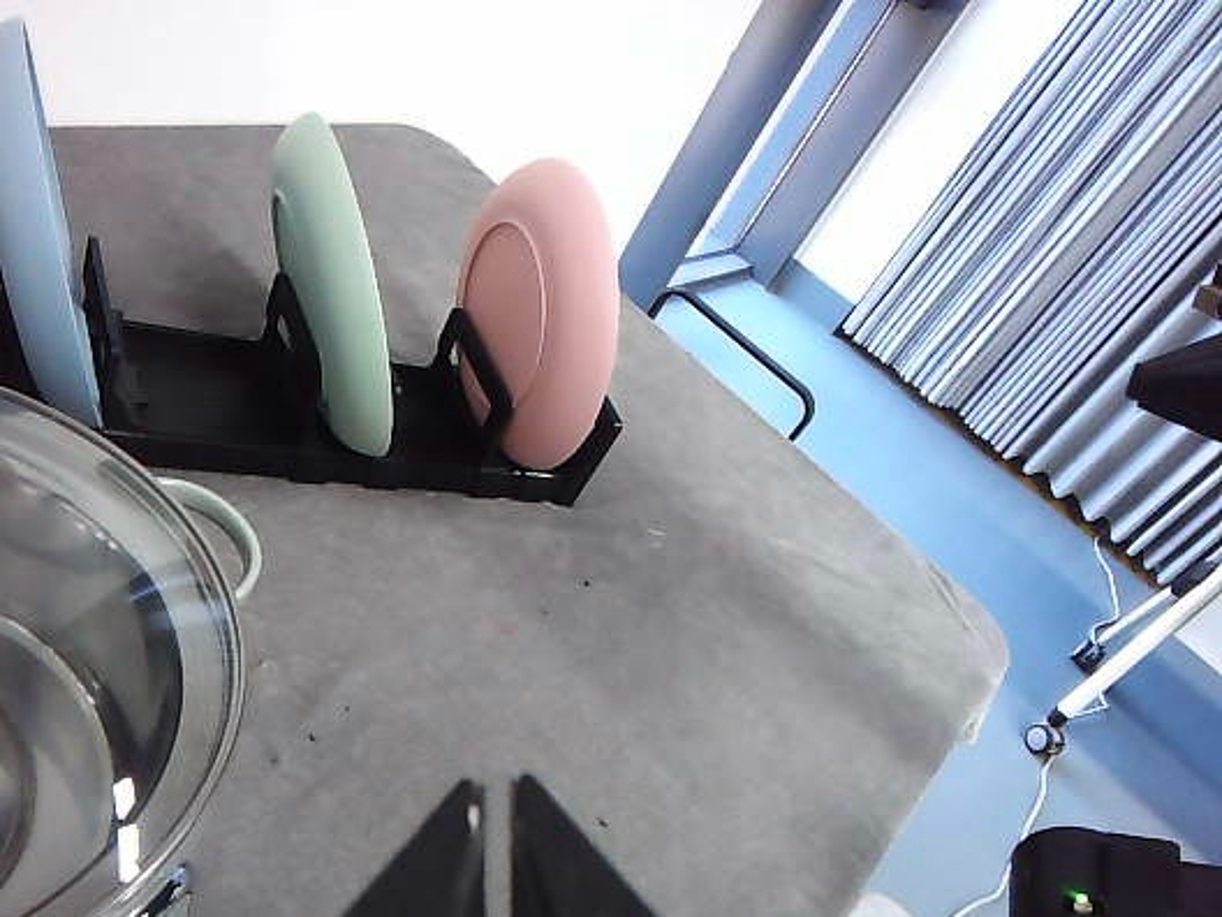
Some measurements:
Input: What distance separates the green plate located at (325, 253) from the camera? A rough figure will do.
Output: I'd estimate 22 inches.
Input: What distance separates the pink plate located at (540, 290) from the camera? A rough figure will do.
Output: I'd estimate 26 inches.
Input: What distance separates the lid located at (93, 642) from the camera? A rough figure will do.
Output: I'd estimate 17 inches.
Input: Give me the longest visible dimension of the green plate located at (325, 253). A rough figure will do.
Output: My estimate is 8 inches.
